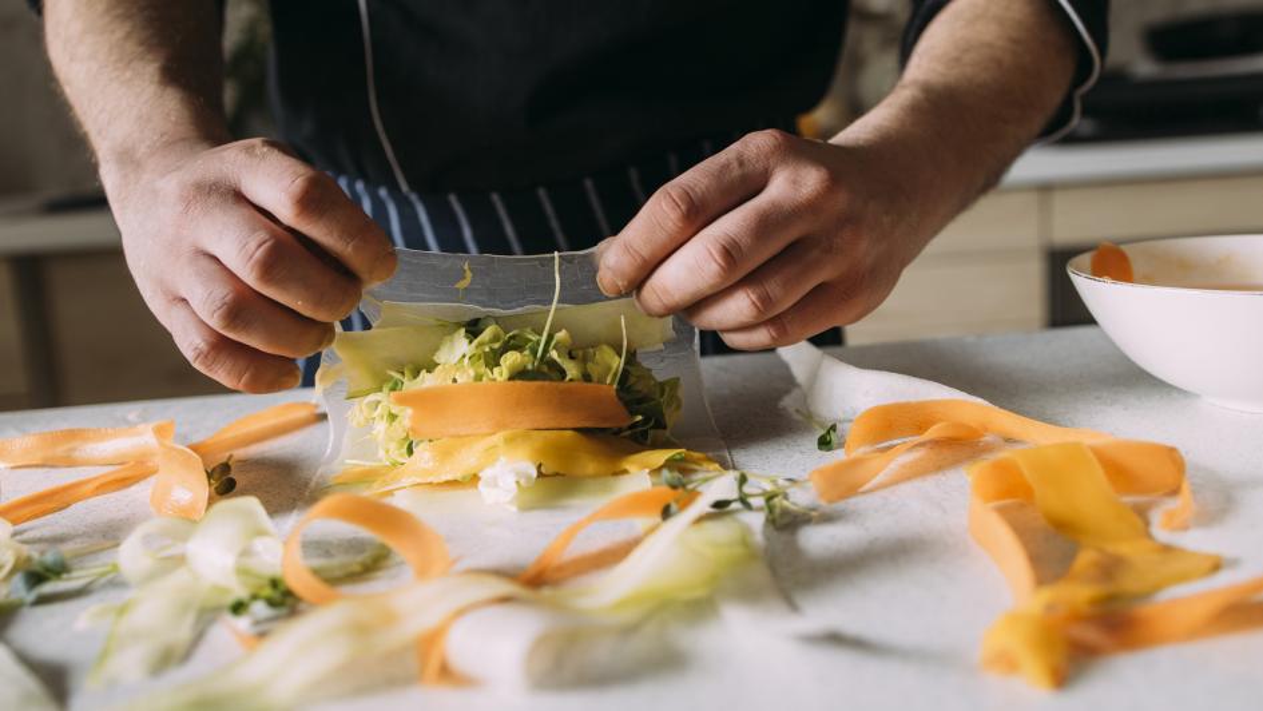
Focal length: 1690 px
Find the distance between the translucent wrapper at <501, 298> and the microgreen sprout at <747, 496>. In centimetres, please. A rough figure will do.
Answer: around 15 centimeters
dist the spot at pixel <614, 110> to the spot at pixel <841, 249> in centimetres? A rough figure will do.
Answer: around 24 centimeters
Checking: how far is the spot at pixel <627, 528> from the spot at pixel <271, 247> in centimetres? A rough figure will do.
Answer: around 18 centimeters
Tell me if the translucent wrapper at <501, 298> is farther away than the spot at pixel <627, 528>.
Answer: yes
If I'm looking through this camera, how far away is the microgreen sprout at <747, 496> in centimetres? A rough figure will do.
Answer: around 63 centimeters
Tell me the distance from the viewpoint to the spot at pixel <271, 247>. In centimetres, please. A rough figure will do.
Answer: around 66 centimeters
